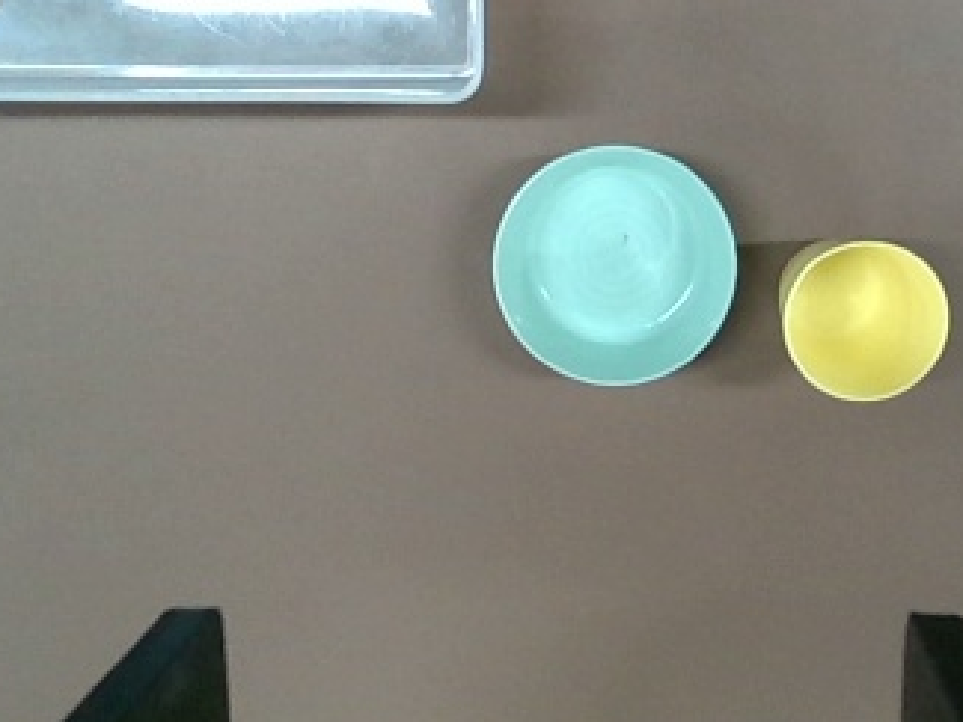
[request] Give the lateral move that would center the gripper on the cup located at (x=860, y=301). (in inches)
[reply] right 4.8 inches
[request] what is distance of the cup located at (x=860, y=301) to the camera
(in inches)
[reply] 22.7 inches
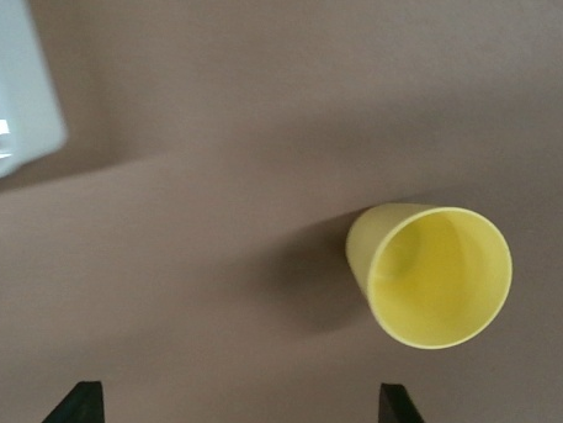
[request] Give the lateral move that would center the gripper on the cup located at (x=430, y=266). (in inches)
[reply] right 4.3 inches
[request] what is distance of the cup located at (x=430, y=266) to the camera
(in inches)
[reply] 11.6 inches
